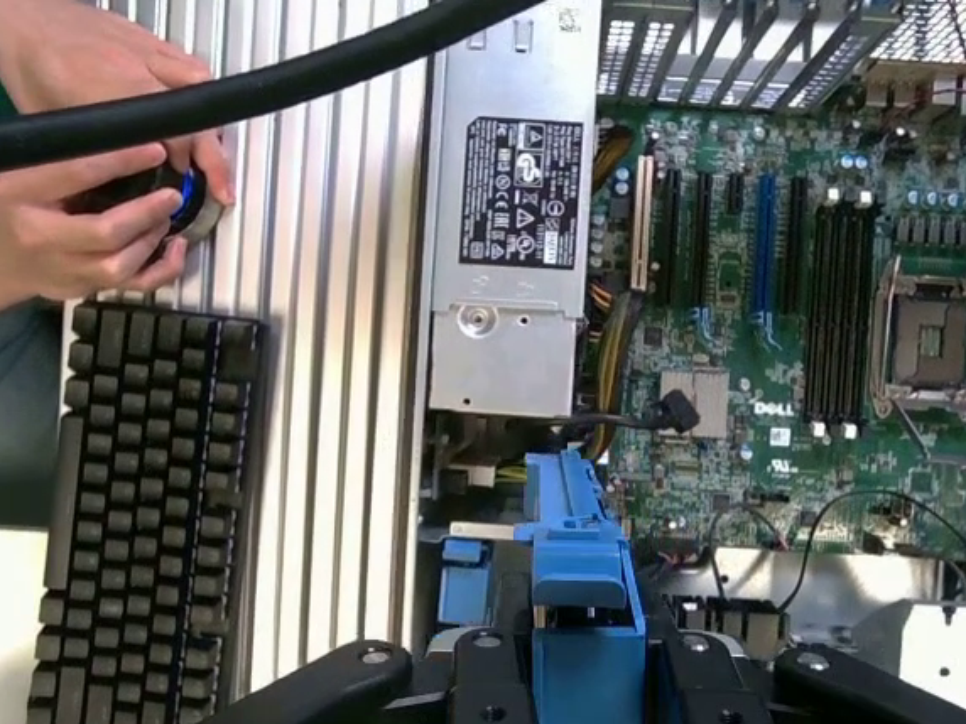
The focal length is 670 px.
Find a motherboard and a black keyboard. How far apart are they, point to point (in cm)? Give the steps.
Motherboard: at (855, 307), depth ≈ 43.7 cm
Black keyboard: at (161, 389), depth ≈ 43.4 cm
Difference in the image plane ≈ 46.1 cm
Depth difference = 43.7 − 43.4 = 0.3 cm
Straight-line distance = √(difference in the image plane² + depth difference²) = √(46.1² + 0.3²) = 46.1 cm
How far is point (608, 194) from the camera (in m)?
0.439
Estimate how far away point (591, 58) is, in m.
0.289
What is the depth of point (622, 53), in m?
0.373
